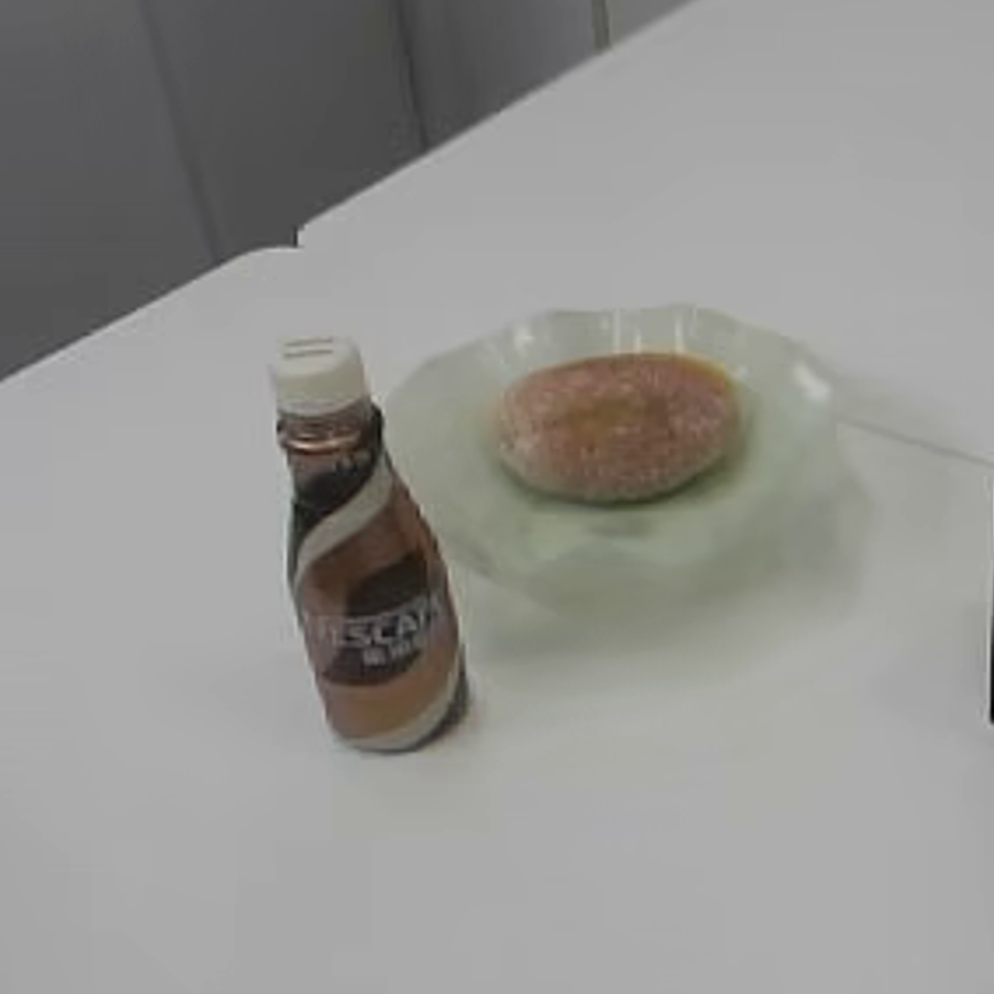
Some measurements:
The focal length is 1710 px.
Planning a pinch grasp: is the bread narrower than the 4 cm finger gap?
Answer:
No
how long the bread in real life
Report lengths in centimeters. Roughly is fine.
Answer:
11 cm
